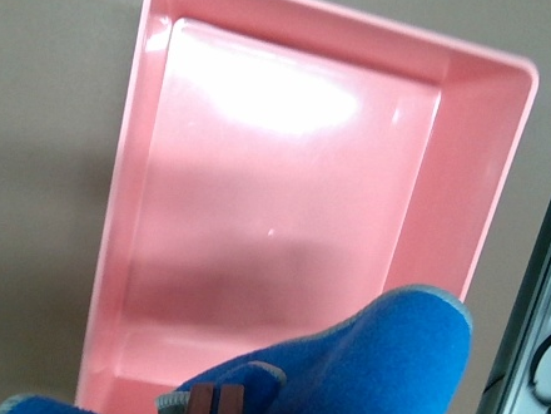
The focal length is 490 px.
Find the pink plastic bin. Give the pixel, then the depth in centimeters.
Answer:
[129, 167], 30.7 centimeters

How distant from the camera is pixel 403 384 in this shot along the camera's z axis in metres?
0.158

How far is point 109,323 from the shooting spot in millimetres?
356

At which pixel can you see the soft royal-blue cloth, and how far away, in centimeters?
[375,379], 15.8 centimeters

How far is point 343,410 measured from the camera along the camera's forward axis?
0.147 meters

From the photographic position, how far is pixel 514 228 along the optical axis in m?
0.444

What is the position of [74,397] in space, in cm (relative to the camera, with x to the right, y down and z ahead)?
(-17.6, 16.6, 40.7)

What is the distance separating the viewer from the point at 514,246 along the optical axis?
17.59 inches

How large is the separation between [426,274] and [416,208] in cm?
5.7

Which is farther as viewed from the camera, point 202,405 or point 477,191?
point 477,191

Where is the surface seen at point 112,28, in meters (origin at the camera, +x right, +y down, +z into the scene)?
(-0.120, -0.131, 0.355)

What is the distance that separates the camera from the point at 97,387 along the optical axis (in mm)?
342

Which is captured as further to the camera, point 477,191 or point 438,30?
point 438,30

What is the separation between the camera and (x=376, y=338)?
175 mm

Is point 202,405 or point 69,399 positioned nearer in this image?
point 202,405

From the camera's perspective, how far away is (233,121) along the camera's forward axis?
38.1 cm

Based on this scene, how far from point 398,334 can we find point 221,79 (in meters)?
0.259

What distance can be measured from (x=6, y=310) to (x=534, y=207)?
464mm

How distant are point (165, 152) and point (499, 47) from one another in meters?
0.283
